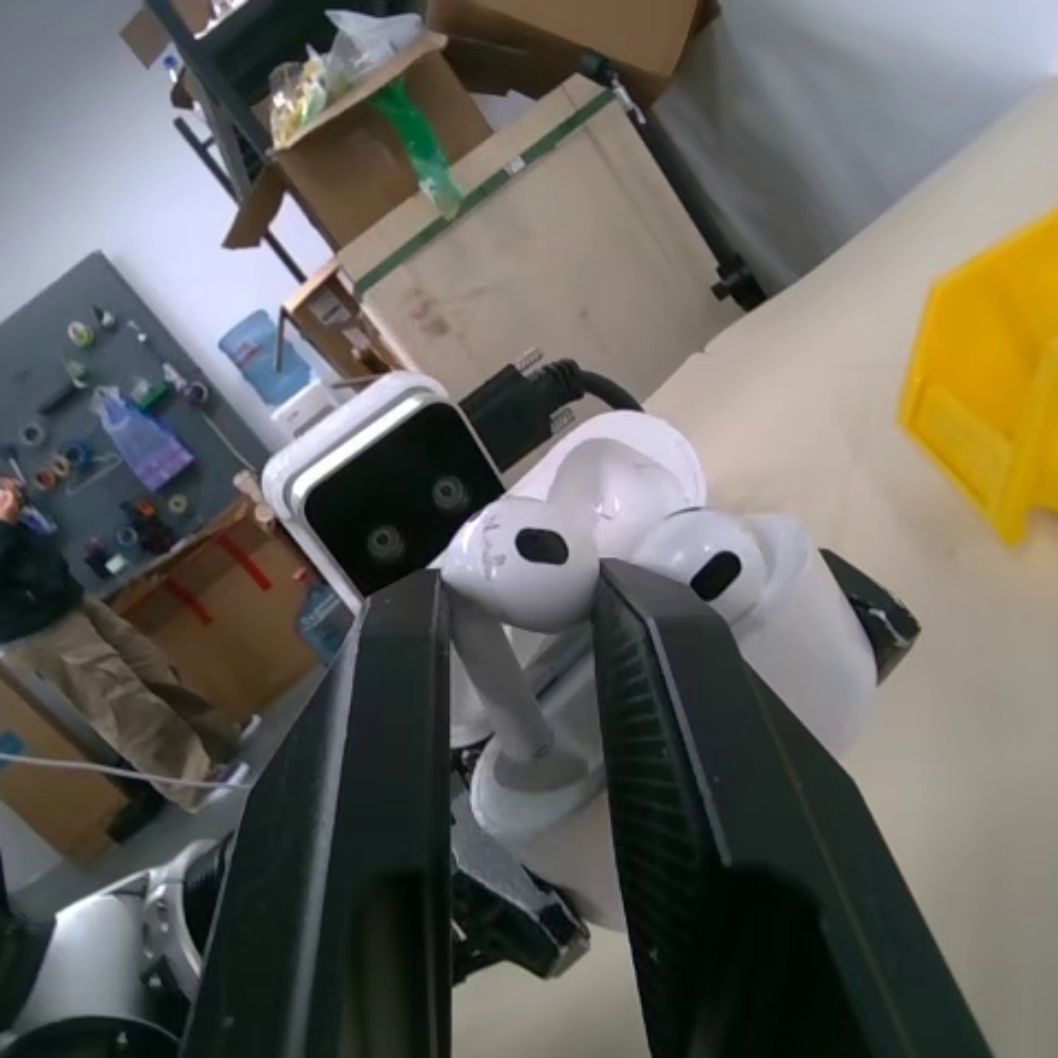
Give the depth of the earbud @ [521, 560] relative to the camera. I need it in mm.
95
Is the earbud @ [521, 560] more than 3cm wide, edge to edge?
no
